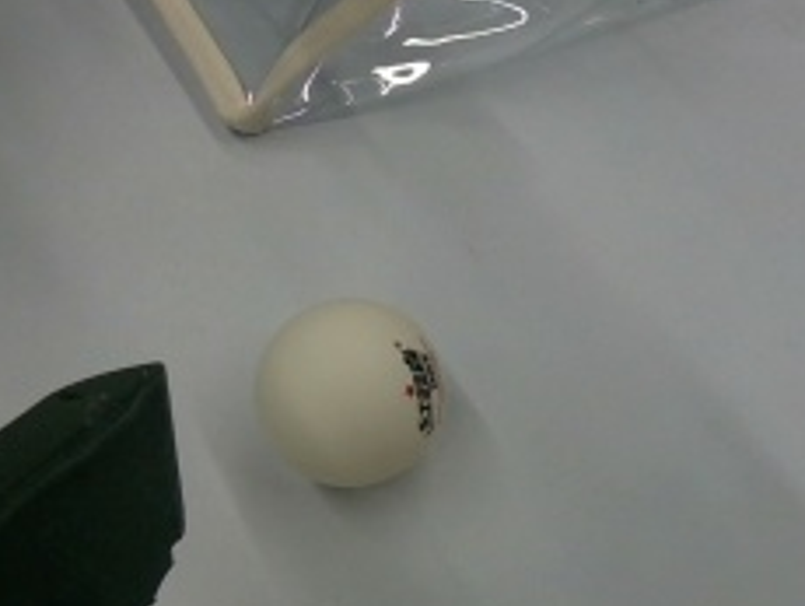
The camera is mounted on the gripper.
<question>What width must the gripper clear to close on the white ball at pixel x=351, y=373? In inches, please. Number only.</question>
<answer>1.4</answer>
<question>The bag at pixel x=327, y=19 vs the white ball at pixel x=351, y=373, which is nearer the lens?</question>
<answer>white ball</answer>
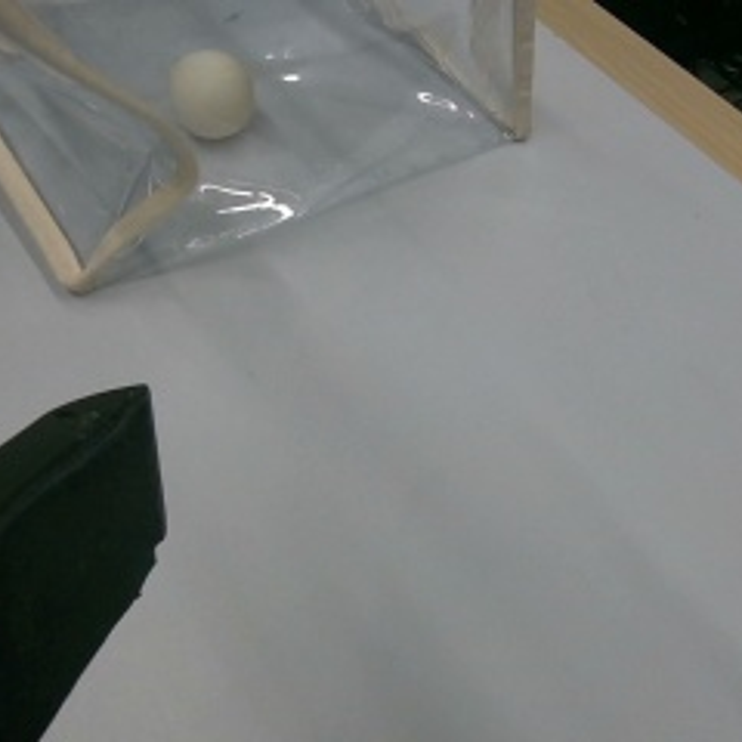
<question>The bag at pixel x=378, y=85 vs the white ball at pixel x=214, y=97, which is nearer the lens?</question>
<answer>white ball</answer>
